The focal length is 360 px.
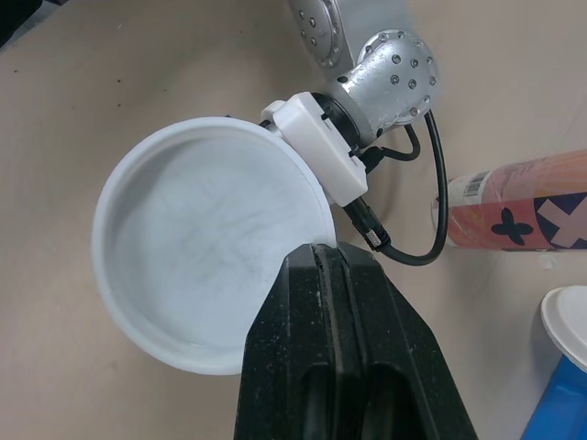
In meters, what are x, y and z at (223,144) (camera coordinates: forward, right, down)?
(0.101, -0.020, -0.021)

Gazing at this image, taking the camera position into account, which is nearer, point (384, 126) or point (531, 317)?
point (384, 126)

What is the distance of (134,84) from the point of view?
226 millimetres

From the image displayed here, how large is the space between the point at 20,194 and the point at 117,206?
152 mm

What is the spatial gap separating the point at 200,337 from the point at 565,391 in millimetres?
399

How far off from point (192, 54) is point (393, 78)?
0.135 metres

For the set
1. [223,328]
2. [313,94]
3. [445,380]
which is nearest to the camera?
[445,380]

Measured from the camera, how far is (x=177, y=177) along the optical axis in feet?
0.333

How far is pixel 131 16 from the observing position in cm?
22.7

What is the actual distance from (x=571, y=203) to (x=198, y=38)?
26.0 centimetres

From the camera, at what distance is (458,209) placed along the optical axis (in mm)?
295

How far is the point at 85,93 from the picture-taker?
0.216 m

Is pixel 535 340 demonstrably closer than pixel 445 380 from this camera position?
No

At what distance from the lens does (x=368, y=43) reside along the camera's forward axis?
0.196 metres

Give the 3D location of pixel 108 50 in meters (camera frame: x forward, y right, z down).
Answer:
(0.222, -0.115, -0.106)

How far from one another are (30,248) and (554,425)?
1.466ft

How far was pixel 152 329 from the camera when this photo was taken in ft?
0.313

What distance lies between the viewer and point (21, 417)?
19.6cm

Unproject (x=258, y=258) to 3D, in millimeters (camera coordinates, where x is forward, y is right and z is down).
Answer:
(106, -11, 11)

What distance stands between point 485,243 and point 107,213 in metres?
0.274

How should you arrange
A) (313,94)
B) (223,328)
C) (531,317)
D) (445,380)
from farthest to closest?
(531,317), (313,94), (223,328), (445,380)

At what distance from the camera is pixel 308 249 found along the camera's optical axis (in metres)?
0.083

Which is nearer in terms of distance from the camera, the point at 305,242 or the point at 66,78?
the point at 305,242
